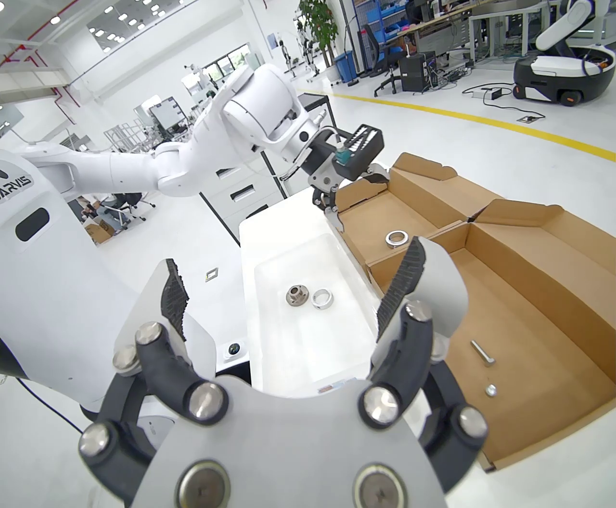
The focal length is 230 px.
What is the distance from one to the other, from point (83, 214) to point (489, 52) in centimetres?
645.0

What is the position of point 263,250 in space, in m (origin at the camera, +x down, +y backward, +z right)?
(0.017, -0.752, -0.110)

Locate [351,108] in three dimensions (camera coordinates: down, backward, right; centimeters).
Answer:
(-223.2, -369.2, 88.6)

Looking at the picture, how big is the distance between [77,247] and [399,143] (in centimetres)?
261.6

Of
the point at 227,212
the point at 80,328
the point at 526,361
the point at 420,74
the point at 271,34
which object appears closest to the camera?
the point at 526,361

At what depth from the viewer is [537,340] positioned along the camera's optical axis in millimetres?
309

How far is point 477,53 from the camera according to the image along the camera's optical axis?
9.833 ft

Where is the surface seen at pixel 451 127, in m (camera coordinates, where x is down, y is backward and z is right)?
(-1.132, -2.121, 1.485)

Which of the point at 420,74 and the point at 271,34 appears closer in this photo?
the point at 420,74

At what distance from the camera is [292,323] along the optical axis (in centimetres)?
50.8

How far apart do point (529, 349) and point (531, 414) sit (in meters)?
0.09

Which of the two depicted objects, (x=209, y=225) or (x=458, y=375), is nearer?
(x=458, y=375)

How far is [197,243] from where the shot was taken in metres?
2.49

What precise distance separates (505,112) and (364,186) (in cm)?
234.0

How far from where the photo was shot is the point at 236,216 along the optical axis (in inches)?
48.21

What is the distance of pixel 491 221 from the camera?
43.4 centimetres

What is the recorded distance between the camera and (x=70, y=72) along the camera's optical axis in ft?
15.66

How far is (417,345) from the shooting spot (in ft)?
0.22

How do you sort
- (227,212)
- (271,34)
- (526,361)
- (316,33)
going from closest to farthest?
(526,361) → (227,212) → (316,33) → (271,34)

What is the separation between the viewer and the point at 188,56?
4959 millimetres

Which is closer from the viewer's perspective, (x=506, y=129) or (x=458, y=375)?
(x=458, y=375)

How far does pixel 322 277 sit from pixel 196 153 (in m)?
0.38

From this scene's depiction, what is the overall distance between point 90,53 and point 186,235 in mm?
5547
